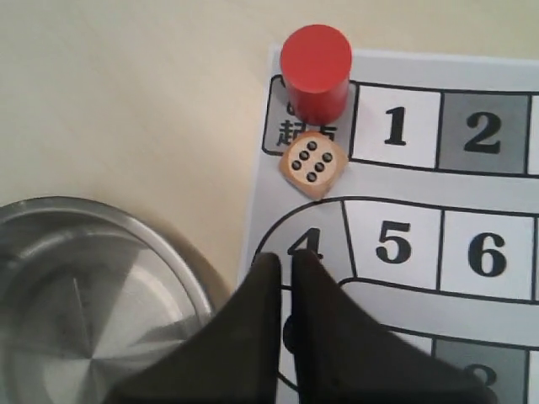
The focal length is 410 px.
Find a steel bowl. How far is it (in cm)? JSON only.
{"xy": [152, 231], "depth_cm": 20.5}
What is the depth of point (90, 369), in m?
0.24
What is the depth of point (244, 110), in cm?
25.5
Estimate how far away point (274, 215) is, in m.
0.24
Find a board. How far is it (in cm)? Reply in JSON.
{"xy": [497, 177], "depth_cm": 23.0}
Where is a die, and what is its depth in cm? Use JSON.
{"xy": [312, 164], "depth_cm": 21.4}
